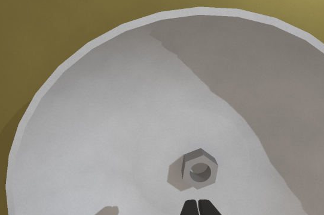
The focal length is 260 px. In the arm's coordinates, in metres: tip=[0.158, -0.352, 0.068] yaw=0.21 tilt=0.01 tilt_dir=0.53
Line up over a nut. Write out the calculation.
Nut: at (202, 176)
Spot straight below the gripper: (184, 149)
Offset right in the picture ≈ 0.011 m
Offset up in the picture ≈ -0.016 m
Picture right, in the arm's axes = (cos(yaw), sin(yaw)) = (cos(0.21), sin(0.21)) = (0.978, 0.208)
Picture up, in the arm's axes = (-sin(yaw), cos(yaw)) = (-0.208, 0.978)
Move = offset right * picture right + offset up * picture up = 0.011 * (0.978, 0.208) + (-0.016) * (-0.208, 0.978) = (0.014, -0.013) m
Target = tip + move = (0.158, -0.352) + (0.014, -0.013) = (0.172, -0.365) m
Length of the move = sqrt(0.014^2 + (-0.013)^2) = 0.019 m
Lined up to begin with (within 0.02 m)? 0.019 < 0.02, so yes
